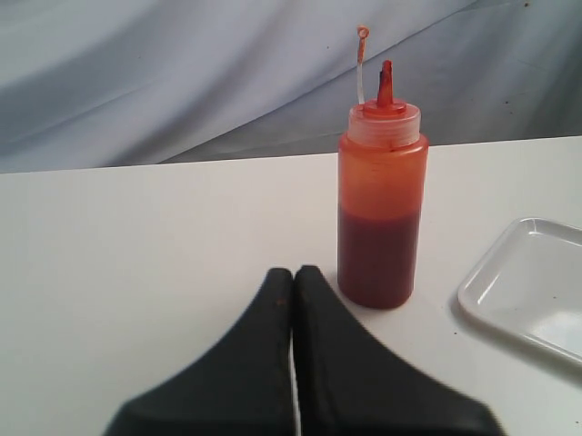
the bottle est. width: 6.7cm
